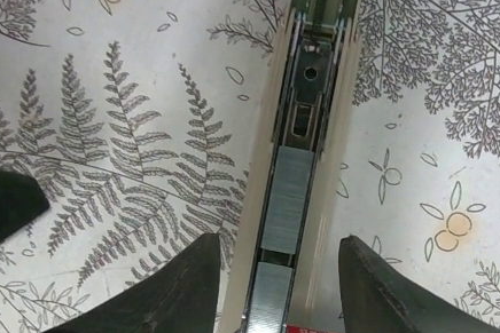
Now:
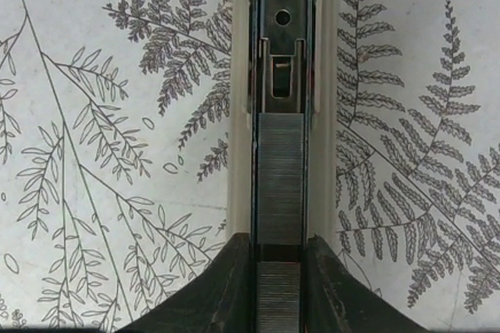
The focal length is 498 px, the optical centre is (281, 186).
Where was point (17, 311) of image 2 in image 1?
out of view
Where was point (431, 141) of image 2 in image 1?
[206, 172]
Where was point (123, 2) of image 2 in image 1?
out of view
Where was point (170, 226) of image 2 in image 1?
[42, 295]
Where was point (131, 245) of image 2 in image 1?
[19, 319]
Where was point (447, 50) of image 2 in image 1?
[193, 101]
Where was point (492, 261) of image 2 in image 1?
hidden
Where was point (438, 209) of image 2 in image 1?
[229, 222]
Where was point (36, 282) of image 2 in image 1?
out of view
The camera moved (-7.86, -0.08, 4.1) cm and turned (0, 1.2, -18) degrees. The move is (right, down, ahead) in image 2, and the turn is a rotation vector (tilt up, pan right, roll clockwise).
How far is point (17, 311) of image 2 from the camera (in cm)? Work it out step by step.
In image 1: out of view, so can't triangulate
Depth ≈ 17.6 cm
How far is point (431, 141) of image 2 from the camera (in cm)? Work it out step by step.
In image 1: (206, 172)
Lens distortion: small
Without the rotation = (206, 172) rotated by (0, -1.2, 18) degrees = (204, 148)
Parallax in x = 204 - 431 = -227 px
Pixels from centre = 204 - 281 = -77 px
Depth = (focal length * move right - pixels from centre * move ahead) / parallax = (498 * (-7.86) - (-77) * 4.1) / (-227) = (-3914.28 - (-315.7)) / (-227) = -3598.58 / (-227) = 15.9 cm
